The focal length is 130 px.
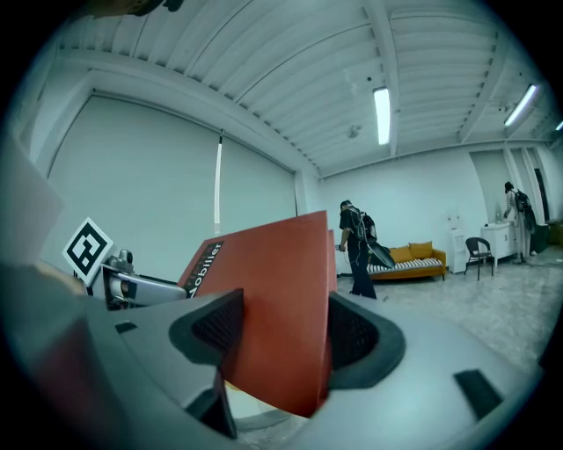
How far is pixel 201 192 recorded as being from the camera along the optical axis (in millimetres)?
1251

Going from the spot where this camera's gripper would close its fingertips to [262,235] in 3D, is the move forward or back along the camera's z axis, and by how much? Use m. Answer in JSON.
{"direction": "forward", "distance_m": 0.032}

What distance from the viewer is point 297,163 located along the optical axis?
8.660 ft

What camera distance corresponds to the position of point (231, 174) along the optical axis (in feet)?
5.18

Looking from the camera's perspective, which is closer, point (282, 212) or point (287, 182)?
point (282, 212)

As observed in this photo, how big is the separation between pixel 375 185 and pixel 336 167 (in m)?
1.10

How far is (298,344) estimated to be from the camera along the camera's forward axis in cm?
6.4

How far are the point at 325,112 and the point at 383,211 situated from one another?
8.018 ft

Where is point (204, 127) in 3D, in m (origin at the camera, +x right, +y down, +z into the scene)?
(-1.008, -1.254, 1.288)

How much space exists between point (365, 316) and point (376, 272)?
2.81m

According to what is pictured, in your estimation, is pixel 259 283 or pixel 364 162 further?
pixel 364 162

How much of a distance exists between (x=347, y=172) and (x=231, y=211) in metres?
3.12

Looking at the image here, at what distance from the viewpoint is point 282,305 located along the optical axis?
0.09 metres

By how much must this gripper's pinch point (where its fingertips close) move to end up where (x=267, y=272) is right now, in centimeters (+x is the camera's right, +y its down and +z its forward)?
(-0.7, -1.3, 0.2)

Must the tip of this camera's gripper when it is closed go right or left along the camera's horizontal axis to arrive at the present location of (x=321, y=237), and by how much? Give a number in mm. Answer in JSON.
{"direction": "right", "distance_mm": 38}

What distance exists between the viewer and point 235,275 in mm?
120

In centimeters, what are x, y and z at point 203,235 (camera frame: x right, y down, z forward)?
(-81.9, 9.0, 121.9)

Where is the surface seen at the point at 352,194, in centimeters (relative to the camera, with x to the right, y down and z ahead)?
(172.4, -80.5, 310.9)

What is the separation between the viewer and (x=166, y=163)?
958mm

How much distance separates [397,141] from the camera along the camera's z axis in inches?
75.22

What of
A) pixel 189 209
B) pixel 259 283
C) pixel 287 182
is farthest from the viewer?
pixel 287 182

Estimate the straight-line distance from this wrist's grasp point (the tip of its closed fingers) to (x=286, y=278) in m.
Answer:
0.02

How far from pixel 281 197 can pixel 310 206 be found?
29.34 inches

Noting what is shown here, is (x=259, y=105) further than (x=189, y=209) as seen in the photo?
Yes

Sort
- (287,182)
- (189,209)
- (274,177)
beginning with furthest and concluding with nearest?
(287,182), (274,177), (189,209)

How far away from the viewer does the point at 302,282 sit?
3.67 inches

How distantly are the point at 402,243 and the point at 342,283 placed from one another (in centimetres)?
166.2
